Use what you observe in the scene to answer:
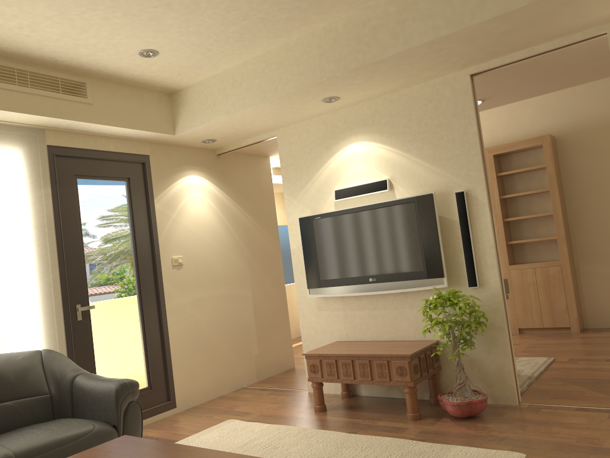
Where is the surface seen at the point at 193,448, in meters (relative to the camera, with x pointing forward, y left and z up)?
(2.44, 0.51, -1.01)

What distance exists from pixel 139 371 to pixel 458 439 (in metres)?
2.84

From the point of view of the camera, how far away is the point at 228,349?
560 centimetres

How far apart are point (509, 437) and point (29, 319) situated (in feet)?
11.5

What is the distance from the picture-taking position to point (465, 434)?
3.51 m

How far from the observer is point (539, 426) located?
348 cm

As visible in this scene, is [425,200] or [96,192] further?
[96,192]

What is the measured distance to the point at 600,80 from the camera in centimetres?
642

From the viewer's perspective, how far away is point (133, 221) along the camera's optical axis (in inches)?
193

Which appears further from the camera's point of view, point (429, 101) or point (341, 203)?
point (341, 203)

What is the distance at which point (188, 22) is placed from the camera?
3.65 meters

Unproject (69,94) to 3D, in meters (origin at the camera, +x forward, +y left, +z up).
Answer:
(4.43, 1.98, 1.13)

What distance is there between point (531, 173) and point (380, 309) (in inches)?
140

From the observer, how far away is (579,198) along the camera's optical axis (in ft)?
21.6

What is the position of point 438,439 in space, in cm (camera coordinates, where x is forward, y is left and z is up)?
(347, -88, -138)

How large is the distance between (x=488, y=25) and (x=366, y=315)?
8.38 feet

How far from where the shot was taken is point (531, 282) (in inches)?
263

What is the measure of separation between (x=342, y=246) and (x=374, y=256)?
1.10 ft

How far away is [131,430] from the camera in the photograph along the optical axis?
134 inches

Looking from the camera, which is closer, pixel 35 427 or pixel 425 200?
pixel 35 427

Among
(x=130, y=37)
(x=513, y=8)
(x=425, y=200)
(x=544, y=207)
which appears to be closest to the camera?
(x=513, y=8)

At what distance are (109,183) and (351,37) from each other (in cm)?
252

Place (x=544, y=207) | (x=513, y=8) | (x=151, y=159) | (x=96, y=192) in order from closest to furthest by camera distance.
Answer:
(x=513, y=8)
(x=96, y=192)
(x=151, y=159)
(x=544, y=207)
